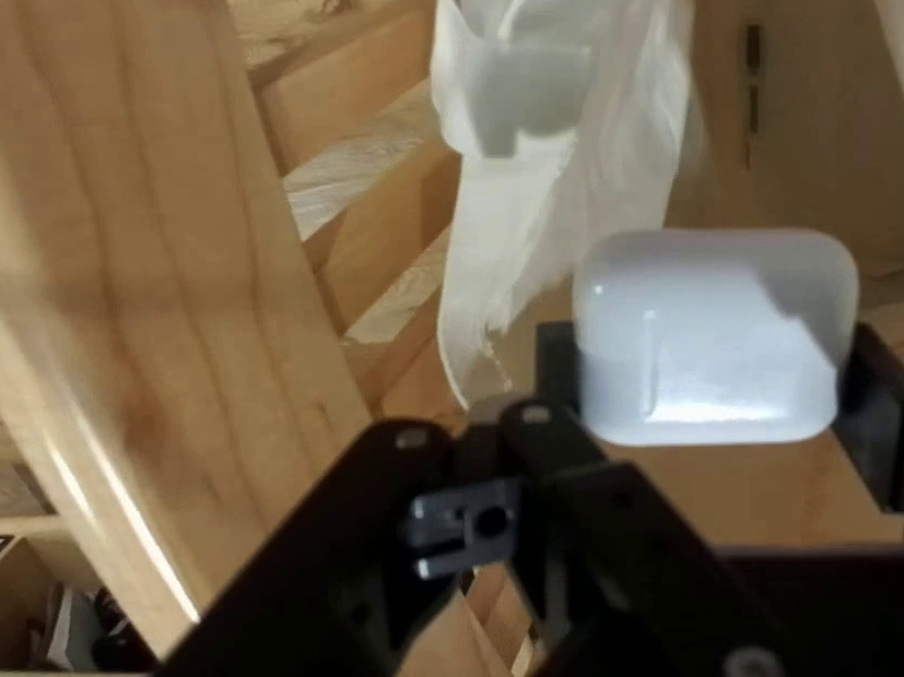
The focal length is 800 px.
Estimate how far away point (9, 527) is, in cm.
146.0
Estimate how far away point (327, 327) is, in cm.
19.3
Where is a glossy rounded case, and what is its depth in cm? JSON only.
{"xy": [714, 325], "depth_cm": 15.0}
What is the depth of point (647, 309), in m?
0.15
